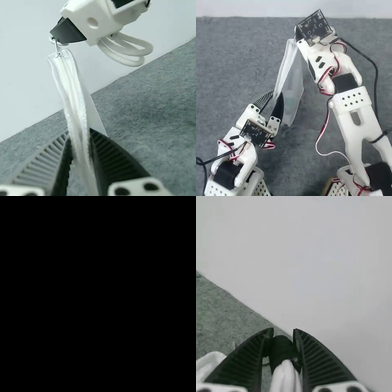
**How much distance separates the camera from the pouch at (72, 102)? (in inches) Return JSON.**
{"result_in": 5}

**How far away from the viewer does the spot at pixel (20, 88) sit? (in inches) Return JSON.**
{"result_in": 20}

**Which is closer to where the photo was taken from, the spot at pixel (174, 112) or the spot at pixel (45, 92)? Return JSON.**
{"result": "spot at pixel (174, 112)"}

**The spot at pixel (78, 101) nearer to the lens than the spot at pixel (166, 132)? Return JSON.**
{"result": true}

**Please give distance of the spot at pixel (87, 175) from the pouch at (72, 102). (in inches) Return JSON.**
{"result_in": 2}

